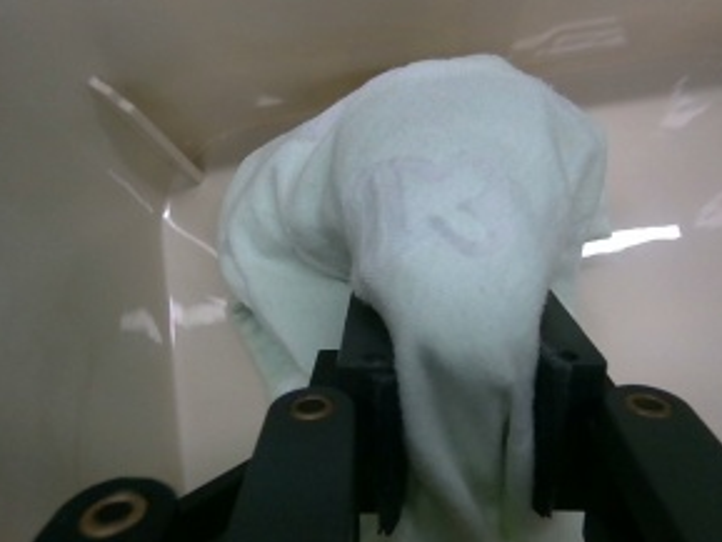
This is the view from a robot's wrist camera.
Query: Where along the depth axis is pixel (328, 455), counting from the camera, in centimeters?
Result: 6.1 centimeters
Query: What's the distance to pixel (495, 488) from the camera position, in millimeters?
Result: 77 millimeters
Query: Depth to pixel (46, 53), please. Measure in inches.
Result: 4.3 inches
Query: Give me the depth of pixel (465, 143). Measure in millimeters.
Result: 87 millimeters
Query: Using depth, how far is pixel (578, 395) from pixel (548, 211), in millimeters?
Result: 30 millimeters
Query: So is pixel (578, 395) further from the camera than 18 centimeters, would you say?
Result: no
